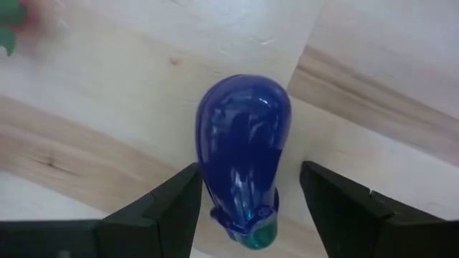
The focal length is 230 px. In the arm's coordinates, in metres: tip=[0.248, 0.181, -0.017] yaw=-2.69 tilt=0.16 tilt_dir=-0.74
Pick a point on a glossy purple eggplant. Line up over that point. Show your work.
Glossy purple eggplant: at (242, 117)
Where the gripper would land: (253, 169)
Error right in the image ≈ -0.005 m
Error up in the image ≈ 0.028 m
Image right, in the arm's axes = (cos(yaw), sin(yaw)) = (cos(-2.69), sin(-2.69)) = (-0.900, -0.436)
Image up, in the arm's axes = (-sin(yaw), cos(yaw)) = (0.436, -0.900)
Move = error right × image right + error up × image up = -0.005 × (-0.900, -0.436) + 0.028 × (0.436, -0.900) = (0.017, -0.023) m
Goal = tip + move = (0.248, 0.181) + (0.017, -0.023) = (0.265, 0.158) m
Distance to move = √(0.017² + (-0.023)²) = 0.029 m
Lined up to begin with (within 0.02 m)? 0.029 ≥ 0.02, so no
